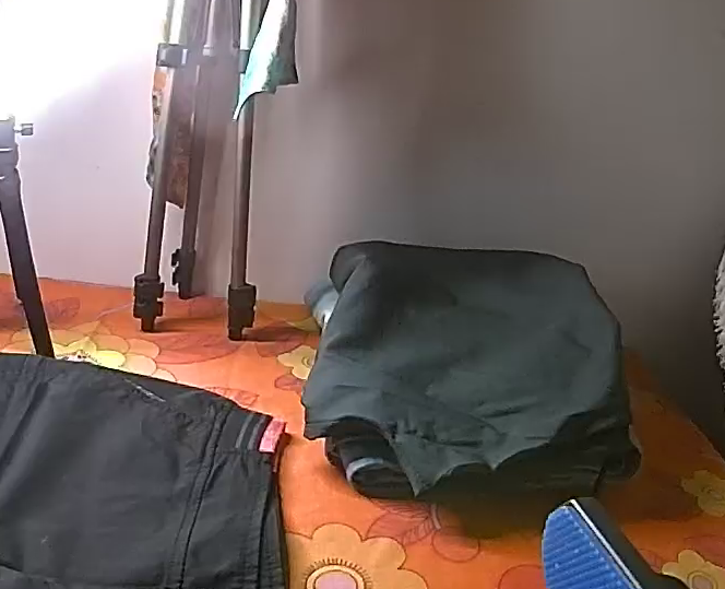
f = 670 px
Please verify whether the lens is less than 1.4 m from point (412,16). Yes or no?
yes
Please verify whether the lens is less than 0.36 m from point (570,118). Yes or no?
no
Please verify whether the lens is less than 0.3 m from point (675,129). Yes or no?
no
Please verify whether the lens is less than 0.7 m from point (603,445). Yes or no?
yes
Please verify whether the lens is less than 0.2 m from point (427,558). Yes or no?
no
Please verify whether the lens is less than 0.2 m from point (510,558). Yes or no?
no
